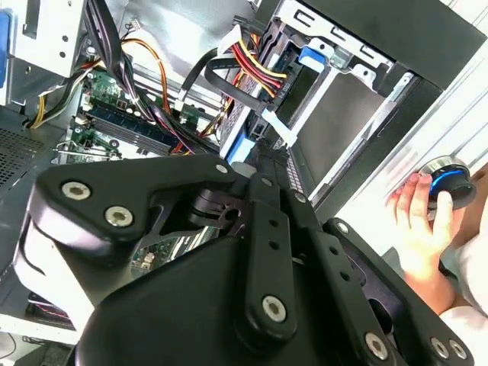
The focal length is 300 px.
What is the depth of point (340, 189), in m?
0.236
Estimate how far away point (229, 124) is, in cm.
26.1
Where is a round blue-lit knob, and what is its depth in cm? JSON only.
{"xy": [449, 179], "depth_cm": 40.8}
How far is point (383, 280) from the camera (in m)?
0.099
